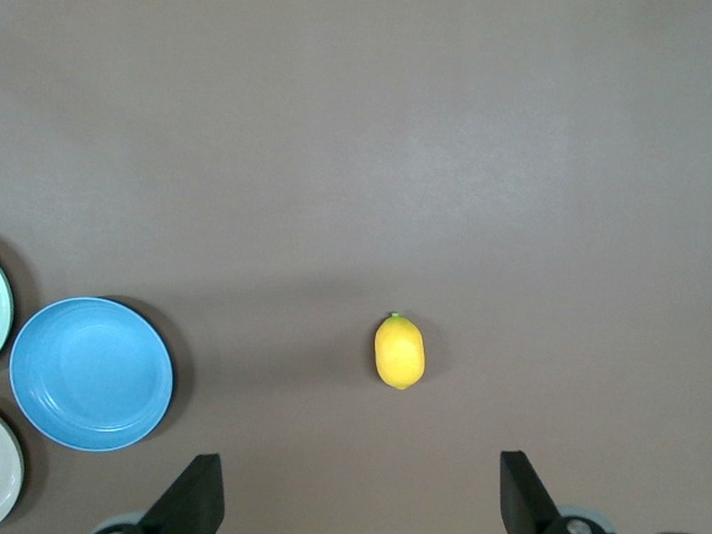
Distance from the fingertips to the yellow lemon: 15.2 in.
